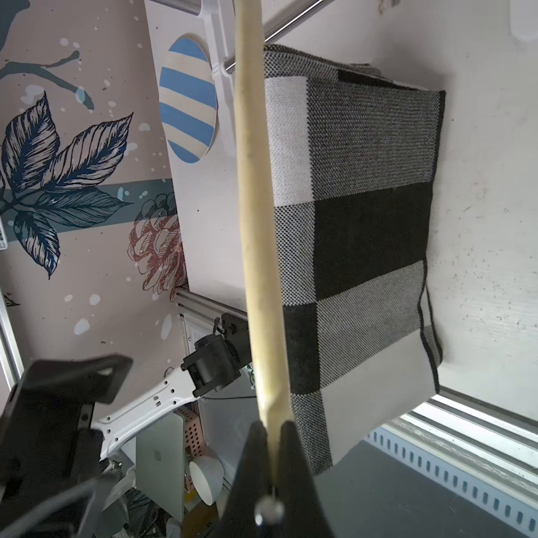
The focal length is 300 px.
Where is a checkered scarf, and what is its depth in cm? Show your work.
Pixel: (355, 127)
Endpoints: (353, 65), (375, 426)
Size in pixels = sqrt((375 - 353)**2 + (426 - 65)**2) = 362 px
Actual size ~ 29.2 cm
Depth = focal length * actual size / size in pixels = 300 * 29.2 / 362 = 24.2 cm
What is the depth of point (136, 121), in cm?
70.1
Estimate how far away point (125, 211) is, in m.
0.71
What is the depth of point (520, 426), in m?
0.33
